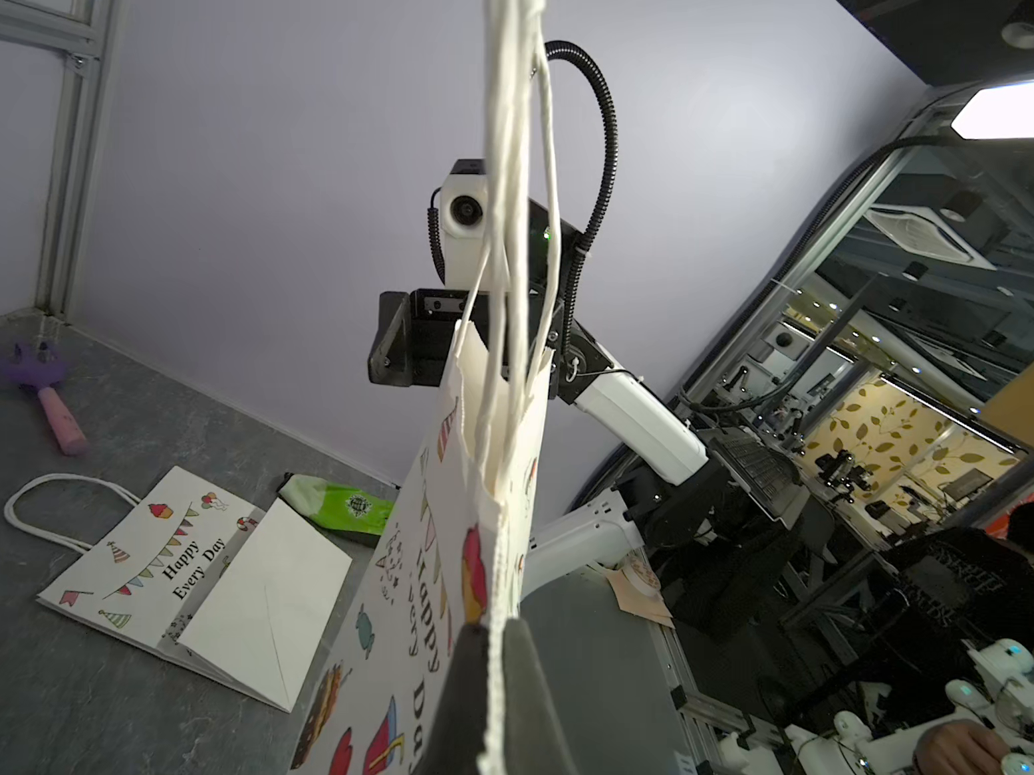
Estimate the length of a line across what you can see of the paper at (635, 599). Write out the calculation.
True size ≈ 17.1 cm
Edges: (609, 583), (673, 623)
Size in pixels = sqrt((673 - 609)^2 + (623 - 583)^2) = 75 px
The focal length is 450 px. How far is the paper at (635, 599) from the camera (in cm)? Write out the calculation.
Depth = focal length * true size / size in pixels = 450 * 17.1 / 75 = 102.6 cm
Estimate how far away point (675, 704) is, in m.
0.80
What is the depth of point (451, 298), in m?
0.30
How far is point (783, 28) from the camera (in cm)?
59.6
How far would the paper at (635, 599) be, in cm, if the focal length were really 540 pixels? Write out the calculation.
Depth = focal length * true size / size in pixels = 540 * 17.1 / 75 = 123.1 cm
